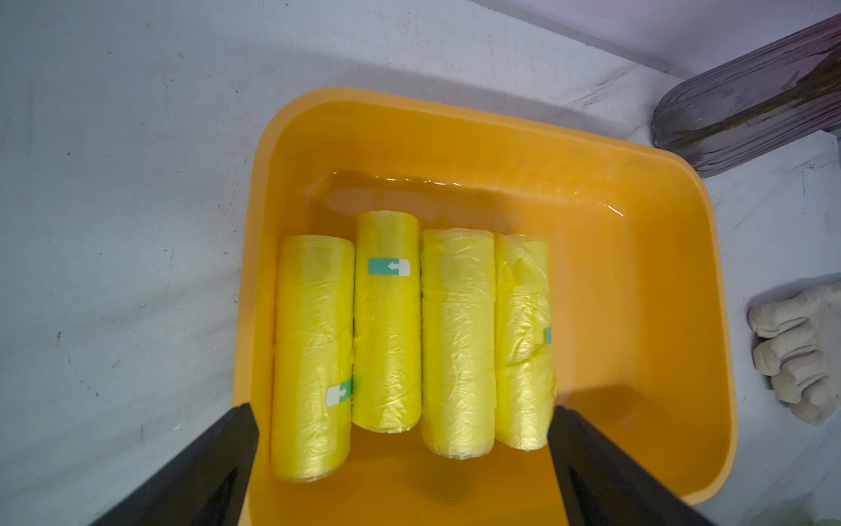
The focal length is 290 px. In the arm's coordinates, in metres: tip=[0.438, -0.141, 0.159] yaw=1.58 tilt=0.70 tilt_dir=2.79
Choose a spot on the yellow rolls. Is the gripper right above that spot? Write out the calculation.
Yellow rolls: pixel (457, 342)
Going straight down, the gripper lands at: (376, 374)
Offset right in the image ≈ 0.048 m
Offset up in the image ≈ 0.018 m
Image right, in the arm's axes = (cos(yaw), sin(yaw)) = (cos(1.58), sin(1.58)) = (-0.009, 1.000)
Image up, in the arm's axes = (-sin(yaw), cos(yaw)) = (-1.000, -0.009)
Move = offset right × image right + offset up × image up = 0.048 × (-0.009, 1.000) + 0.018 × (-1.000, -0.009) = (-0.018, 0.048) m
Target = tip + move = (0.438, -0.141) + (-0.018, 0.048) = (0.420, -0.093) m
Length of the move = √((-0.018)² + 0.048²) = 0.051 m
Lined up (within 0.02 m)? 0.051 ≥ 0.02, so no
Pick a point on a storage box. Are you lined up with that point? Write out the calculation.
Storage box: pixel (454, 136)
Going straight down, the gripper lands at: (376, 374)
Offset right in the image ≈ 0.050 m
Offset up in the image ≈ 0.147 m
Image right, in the arm's axes = (cos(yaw), sin(yaw)) = (cos(1.58), sin(1.58)) = (-0.009, 1.000)
Image up, in the arm's axes = (-sin(yaw), cos(yaw)) = (-1.000, -0.009)
Move = offset right × image right + offset up × image up = 0.050 × (-0.009, 1.000) + 0.147 × (-1.000, -0.009) = (-0.147, 0.049) m
Target = tip + move = (0.438, -0.141) + (-0.147, 0.049) = (0.291, -0.092) m
Length of the move = √((-0.147)² + 0.049²) = 0.155 m
Lined up (within 0.02 m)? 0.155 ≥ 0.02, so no
